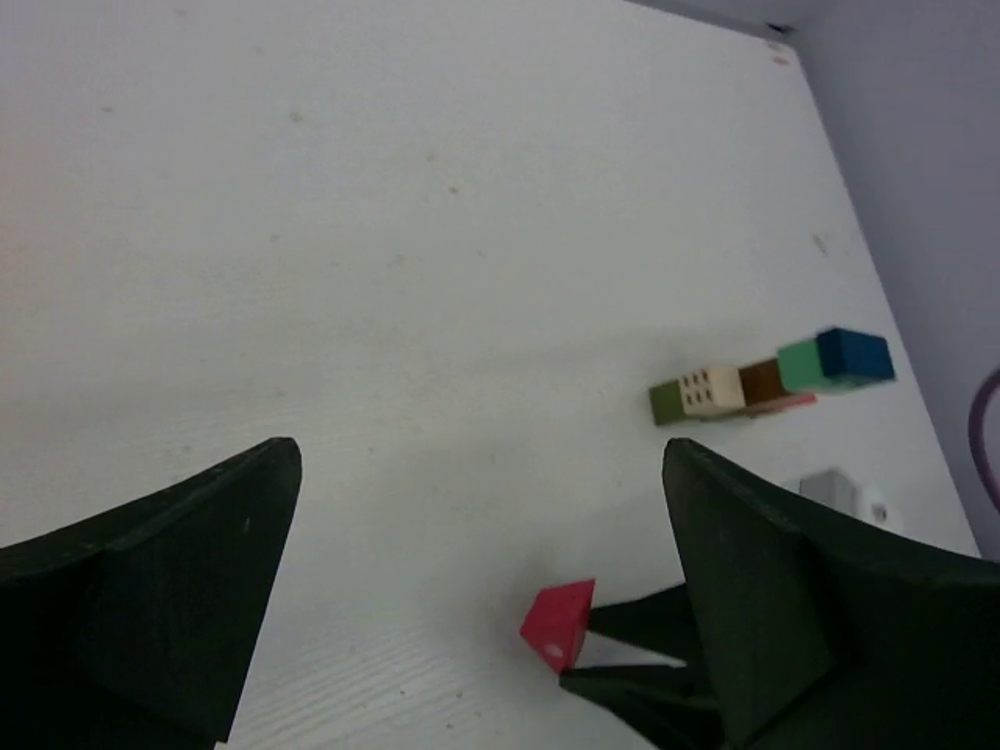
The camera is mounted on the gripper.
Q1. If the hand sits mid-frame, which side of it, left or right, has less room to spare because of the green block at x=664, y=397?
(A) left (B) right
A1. B

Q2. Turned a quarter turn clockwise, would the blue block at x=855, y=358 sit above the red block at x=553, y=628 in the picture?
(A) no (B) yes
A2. A

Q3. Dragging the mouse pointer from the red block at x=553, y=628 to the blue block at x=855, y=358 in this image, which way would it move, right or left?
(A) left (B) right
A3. B

